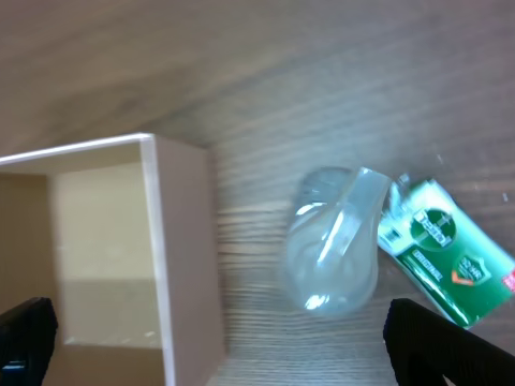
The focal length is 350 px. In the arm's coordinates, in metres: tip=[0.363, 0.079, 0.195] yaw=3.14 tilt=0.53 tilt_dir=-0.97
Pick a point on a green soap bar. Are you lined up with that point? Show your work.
Green soap bar: pixel (465, 271)
Going straight down, the gripper lands at: (293, 233)
Offset right in the picture ≈ 0.113 m
Offset up in the picture ≈ -0.018 m
Picture right, in the arm's axes = (cos(yaw), sin(yaw)) = (cos(3.14), sin(3.14)) = (-1.000, 0.002)
Picture up, in the arm's axes = (-sin(yaw), cos(yaw)) = (-0.002, -1.000)
Move = offset right · picture right + offset up · picture up = 0.113 · (-1.000, 0.002) + (-0.018) · (-0.002, -1.000) = (-0.113, 0.018) m
Goal = tip + move = (0.363, 0.079) + (-0.113, 0.018) = (0.250, 0.097) m
Length of the move = √((-0.113)² + 0.018²) = 0.114 m
Lined up (within 0.02 m)? 0.114 ≥ 0.02, so no
